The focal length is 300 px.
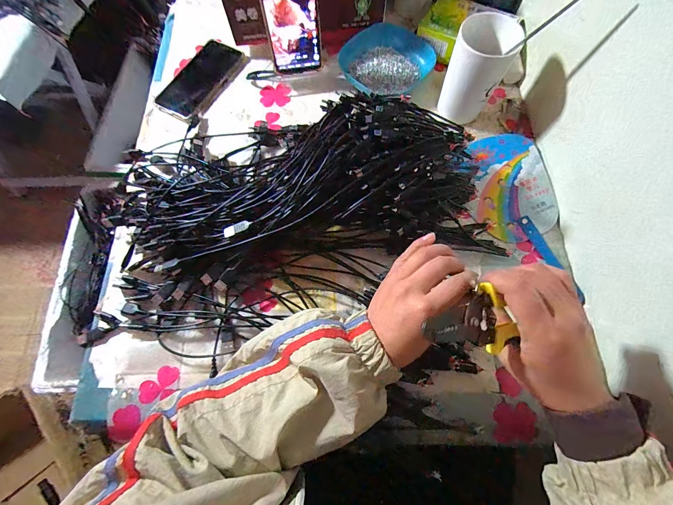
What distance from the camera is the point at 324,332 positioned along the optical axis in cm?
28.7

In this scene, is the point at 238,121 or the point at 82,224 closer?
the point at 238,121

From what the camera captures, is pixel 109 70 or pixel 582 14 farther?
pixel 109 70

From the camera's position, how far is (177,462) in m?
0.261

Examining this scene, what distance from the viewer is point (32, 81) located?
0.637m

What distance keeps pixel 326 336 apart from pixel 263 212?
0.549 ft

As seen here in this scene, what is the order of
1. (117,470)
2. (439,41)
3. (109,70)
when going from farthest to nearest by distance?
(109,70) → (439,41) → (117,470)

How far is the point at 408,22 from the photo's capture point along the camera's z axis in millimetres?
549

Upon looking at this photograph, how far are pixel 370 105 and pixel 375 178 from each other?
94 mm

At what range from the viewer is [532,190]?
1.415 ft

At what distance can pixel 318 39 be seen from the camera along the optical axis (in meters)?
0.452

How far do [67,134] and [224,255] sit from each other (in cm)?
79.1

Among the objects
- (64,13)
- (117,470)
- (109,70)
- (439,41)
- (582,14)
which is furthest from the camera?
(109,70)

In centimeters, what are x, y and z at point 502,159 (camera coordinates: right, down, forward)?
(24.6, -13.8, 44.8)

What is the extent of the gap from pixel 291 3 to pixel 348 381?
0.477m

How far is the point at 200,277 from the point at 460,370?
13.05 inches

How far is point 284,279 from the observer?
394mm

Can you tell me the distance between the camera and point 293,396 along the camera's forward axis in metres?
0.280

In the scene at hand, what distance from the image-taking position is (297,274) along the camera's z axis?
397 mm

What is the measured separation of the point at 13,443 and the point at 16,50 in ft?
2.953

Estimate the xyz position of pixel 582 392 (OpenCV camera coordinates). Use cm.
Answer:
(18.9, 10.7, 23.3)

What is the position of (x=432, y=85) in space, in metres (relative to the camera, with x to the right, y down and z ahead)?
(0.156, -0.272, 0.495)

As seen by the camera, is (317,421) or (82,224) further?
(82,224)
